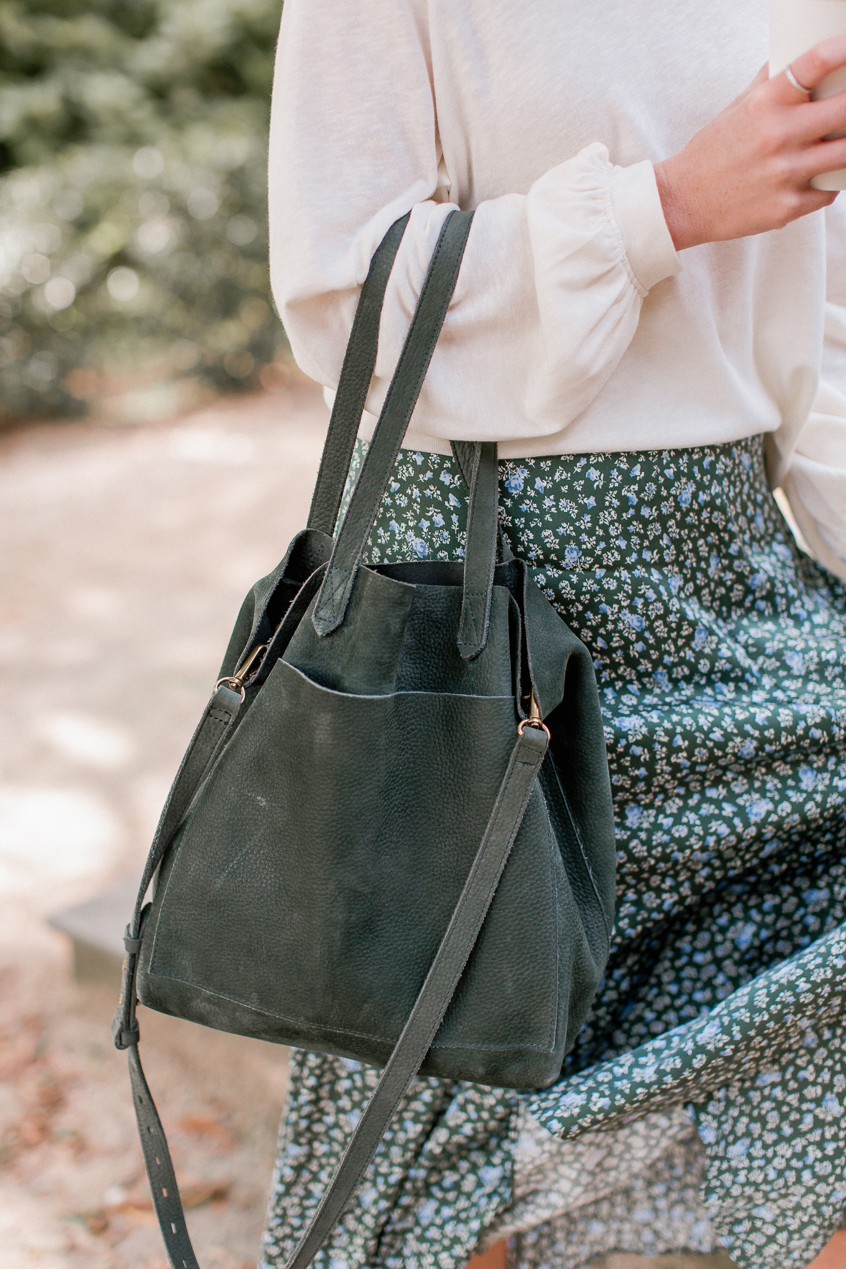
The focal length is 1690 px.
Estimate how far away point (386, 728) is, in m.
0.987
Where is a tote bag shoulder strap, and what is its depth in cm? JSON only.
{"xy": [388, 456], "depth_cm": 101.6}
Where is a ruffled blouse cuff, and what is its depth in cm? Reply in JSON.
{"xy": [643, 224], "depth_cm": 98.4}
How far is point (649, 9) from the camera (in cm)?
103.5
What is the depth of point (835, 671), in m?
1.184
